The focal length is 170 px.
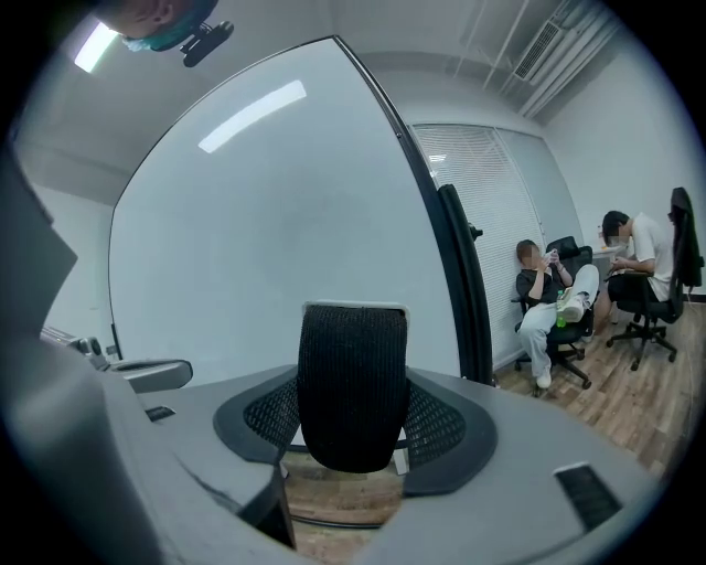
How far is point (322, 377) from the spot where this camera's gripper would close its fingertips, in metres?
0.026

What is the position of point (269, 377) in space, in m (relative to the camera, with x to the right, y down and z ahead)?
(-0.044, 0.050, 0.074)

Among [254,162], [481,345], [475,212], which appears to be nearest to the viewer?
[481,345]

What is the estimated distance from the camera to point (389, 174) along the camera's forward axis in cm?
17.6

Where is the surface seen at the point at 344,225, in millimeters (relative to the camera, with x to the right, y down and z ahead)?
(-11, -62, 182)

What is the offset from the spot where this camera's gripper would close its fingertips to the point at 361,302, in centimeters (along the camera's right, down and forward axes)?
(1.4, -2.9, 7.4)

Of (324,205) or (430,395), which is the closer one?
(430,395)

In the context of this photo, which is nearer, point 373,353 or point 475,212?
point 373,353

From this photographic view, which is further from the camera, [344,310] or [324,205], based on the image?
[324,205]

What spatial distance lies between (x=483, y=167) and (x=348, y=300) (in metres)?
1.939

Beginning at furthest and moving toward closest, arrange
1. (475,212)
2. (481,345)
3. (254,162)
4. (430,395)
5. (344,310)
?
(475,212) > (254,162) > (481,345) > (344,310) > (430,395)

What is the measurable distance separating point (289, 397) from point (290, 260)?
0.147 metres

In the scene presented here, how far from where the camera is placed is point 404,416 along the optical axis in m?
0.080

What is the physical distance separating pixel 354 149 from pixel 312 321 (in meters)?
0.210

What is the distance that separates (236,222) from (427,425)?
283 millimetres

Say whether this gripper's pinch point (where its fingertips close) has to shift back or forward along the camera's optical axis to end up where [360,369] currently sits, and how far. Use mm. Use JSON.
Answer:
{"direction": "back", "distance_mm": 25}

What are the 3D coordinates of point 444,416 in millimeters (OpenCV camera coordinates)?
(37, 56, 53)

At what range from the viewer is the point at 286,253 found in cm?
18.9

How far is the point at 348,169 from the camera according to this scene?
18.1 cm

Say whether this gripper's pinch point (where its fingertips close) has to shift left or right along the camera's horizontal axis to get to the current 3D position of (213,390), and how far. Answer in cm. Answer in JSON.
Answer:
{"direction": "left", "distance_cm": 5.2}

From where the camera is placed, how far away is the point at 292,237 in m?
0.188

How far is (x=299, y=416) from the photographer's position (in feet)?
0.280

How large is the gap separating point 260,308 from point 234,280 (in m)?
0.056

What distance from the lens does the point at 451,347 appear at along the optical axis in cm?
17.0

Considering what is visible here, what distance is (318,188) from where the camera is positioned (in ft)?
0.605

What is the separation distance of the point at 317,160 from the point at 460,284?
0.227 m

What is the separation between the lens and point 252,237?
0.194 meters
